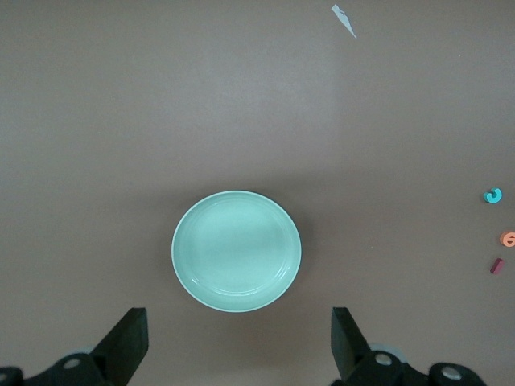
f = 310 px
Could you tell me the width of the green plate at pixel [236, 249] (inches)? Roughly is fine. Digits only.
8
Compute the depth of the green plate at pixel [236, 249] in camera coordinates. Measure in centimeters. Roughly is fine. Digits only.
49
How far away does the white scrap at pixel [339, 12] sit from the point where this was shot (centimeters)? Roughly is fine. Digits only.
44
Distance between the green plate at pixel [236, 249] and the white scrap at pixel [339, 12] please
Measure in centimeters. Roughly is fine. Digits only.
38
